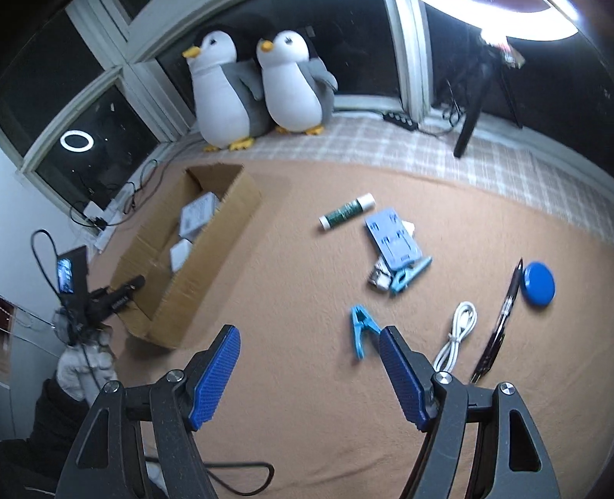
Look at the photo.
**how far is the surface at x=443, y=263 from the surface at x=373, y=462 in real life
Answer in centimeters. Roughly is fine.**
22 cm

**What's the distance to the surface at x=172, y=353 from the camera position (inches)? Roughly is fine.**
10 in

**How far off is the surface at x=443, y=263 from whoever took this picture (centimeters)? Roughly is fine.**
23 cm

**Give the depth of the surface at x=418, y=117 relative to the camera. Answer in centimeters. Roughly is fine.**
35 cm

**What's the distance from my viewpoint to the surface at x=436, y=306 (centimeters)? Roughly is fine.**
21 cm

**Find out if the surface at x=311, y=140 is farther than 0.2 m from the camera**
Yep

